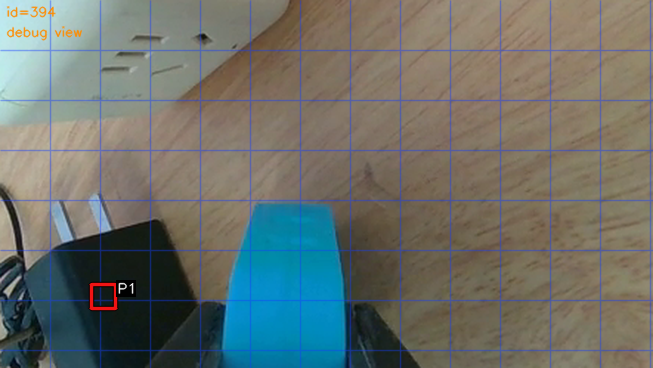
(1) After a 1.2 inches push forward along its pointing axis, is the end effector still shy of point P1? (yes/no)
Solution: Yes
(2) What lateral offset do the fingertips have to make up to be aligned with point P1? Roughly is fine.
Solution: Left by 2 inches
